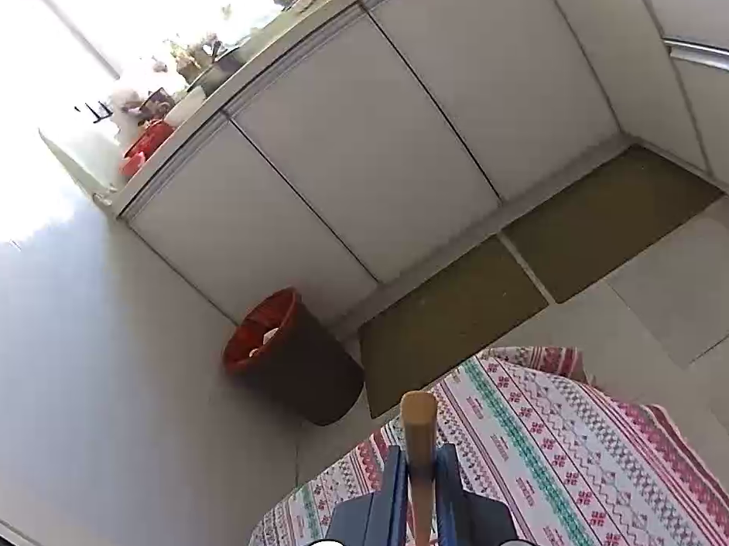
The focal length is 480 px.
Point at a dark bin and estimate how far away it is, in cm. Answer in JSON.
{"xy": [303, 366], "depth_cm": 111.2}
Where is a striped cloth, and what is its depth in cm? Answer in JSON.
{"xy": [600, 481], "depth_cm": 44.7}
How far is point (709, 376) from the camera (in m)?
0.700
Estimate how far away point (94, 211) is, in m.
0.957
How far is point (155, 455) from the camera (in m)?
0.785
